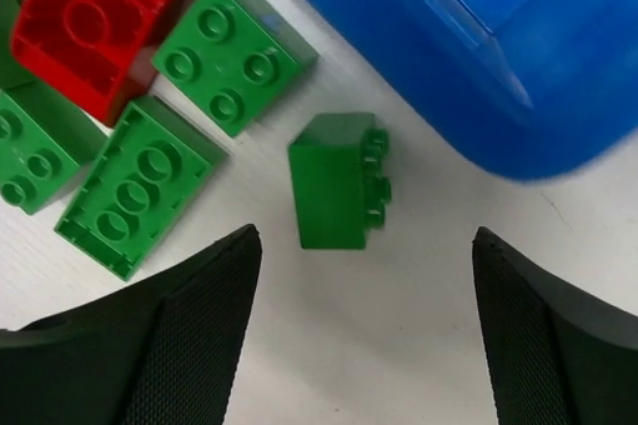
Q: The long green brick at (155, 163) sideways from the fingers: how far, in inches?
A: Left 2.8 in.
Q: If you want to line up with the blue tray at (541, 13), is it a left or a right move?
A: Right.
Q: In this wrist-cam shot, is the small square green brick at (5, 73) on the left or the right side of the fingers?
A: Left.
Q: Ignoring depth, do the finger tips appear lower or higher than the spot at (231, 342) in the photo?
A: Higher.
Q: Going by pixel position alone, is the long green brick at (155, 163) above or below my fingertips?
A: Above.
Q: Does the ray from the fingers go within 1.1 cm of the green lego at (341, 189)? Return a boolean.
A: False
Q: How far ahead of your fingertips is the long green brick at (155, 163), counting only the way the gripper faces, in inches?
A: 1.0 in.
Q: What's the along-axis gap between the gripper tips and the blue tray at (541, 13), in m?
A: 0.028 m.
